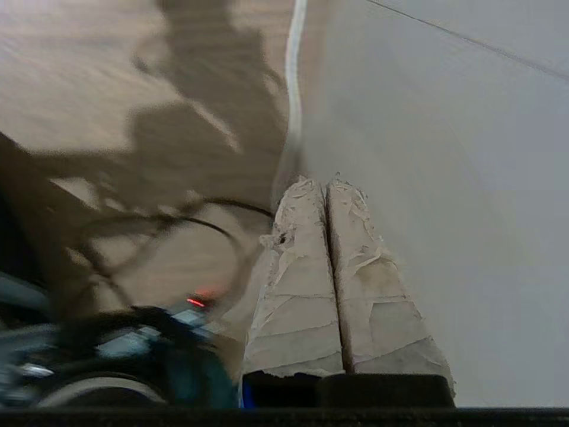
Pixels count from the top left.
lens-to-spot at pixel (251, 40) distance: 55 centimetres
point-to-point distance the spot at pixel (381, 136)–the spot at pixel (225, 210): 33 centimetres
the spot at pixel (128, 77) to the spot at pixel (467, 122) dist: 43 centimetres
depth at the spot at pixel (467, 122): 39 centimetres
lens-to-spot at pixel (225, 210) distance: 71 centimetres
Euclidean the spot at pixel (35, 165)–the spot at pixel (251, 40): 35 centimetres
